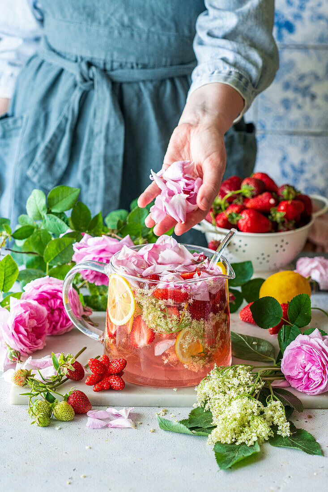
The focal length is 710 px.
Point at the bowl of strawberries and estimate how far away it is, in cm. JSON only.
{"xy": [262, 220], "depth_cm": 118.1}
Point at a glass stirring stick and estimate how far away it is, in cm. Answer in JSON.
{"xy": [221, 248], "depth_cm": 84.5}
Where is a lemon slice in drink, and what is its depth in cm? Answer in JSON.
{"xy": [120, 300], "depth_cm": 80.0}
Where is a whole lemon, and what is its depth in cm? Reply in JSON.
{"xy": [284, 286], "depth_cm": 96.7}
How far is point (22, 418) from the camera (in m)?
0.782
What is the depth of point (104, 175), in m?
1.381
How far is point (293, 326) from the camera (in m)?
0.843
